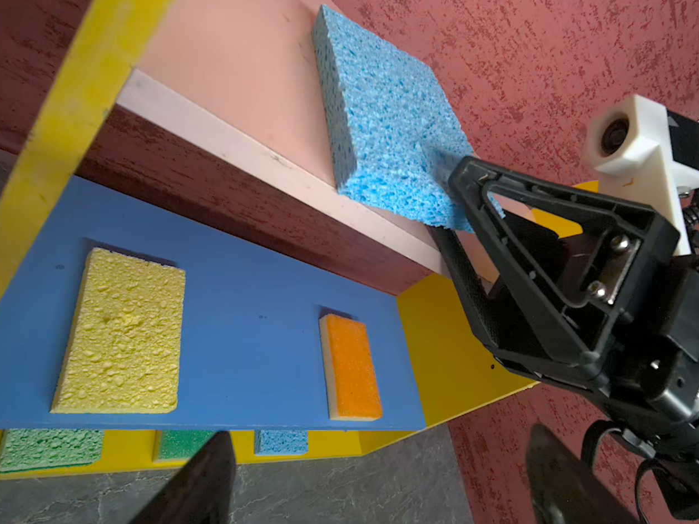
Question: If this photo were placed immediately to the left of another photo, would the yellow sponge near (123,352) be closer to the join than to this photo's outer edge?
Answer: No.

Question: Seen from the wrist camera, should the robot steer its gripper left or right to retreat from the light green sponge near (30,448)?
Answer: Right.

Question: Suppose two grippers wait at opposite side edges of the image. Which one, left or right, has the shorter reach to the light green sponge near (30,448)?
Answer: Left.

